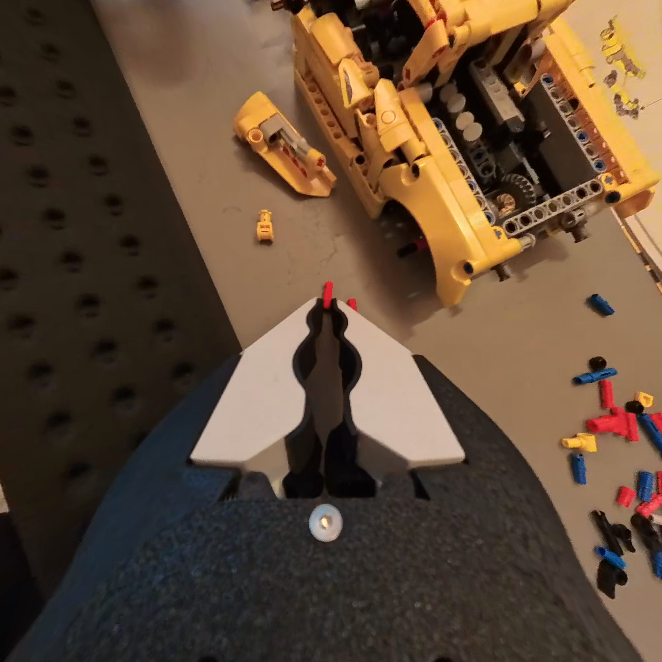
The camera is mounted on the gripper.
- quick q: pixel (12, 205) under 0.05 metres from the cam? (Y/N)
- N
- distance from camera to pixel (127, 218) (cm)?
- 13.0 centimetres
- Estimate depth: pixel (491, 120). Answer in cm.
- 13.1 centimetres
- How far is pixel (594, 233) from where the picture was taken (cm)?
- 17.5 centimetres
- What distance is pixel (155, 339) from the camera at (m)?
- 0.123 metres
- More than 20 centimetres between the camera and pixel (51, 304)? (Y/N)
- N
